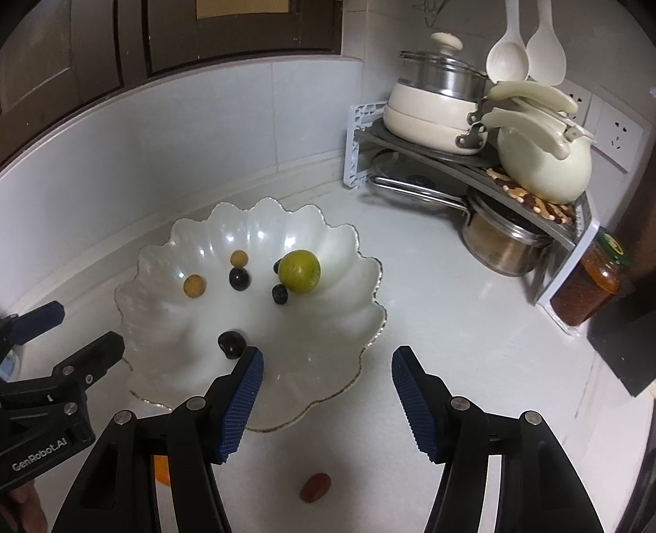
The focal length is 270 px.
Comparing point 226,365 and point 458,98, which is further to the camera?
point 458,98

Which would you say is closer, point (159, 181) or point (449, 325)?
point (449, 325)

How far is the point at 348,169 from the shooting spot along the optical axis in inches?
17.87

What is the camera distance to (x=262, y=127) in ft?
1.225

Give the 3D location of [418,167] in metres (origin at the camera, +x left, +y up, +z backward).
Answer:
(-0.192, 0.213, -0.519)

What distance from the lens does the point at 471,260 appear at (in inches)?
14.83

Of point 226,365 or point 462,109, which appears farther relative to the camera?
point 462,109

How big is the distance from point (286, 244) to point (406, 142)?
0.230 metres

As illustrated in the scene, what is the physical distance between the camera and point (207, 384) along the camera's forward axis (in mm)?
224

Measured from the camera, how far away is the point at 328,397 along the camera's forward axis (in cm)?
17.4

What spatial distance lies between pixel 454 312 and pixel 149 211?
45.4 cm

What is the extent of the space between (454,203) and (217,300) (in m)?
0.356

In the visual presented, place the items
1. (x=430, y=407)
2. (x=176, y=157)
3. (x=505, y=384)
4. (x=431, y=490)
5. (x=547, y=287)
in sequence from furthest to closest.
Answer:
(x=176, y=157) → (x=547, y=287) → (x=505, y=384) → (x=431, y=490) → (x=430, y=407)

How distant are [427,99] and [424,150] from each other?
0.253 feet

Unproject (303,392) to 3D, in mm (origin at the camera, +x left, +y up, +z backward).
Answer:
(21, -106, -207)

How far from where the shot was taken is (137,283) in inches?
9.80

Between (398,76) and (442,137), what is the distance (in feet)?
0.833

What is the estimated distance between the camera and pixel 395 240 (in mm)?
400

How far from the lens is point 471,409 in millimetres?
65

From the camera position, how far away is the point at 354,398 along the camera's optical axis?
0.768 ft

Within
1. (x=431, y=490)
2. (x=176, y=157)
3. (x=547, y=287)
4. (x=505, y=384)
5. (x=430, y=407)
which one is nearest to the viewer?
(x=430, y=407)

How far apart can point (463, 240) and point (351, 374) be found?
331 millimetres

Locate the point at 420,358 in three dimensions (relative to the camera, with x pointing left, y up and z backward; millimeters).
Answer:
(-100, -99, -265)
